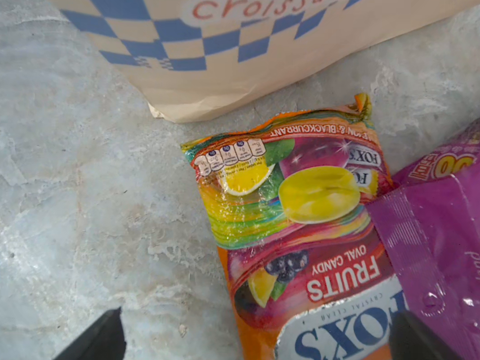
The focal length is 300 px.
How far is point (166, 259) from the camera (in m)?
0.180
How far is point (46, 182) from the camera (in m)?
0.176
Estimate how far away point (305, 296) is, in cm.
16.6
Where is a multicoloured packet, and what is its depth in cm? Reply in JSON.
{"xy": [288, 178], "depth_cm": 17.1}
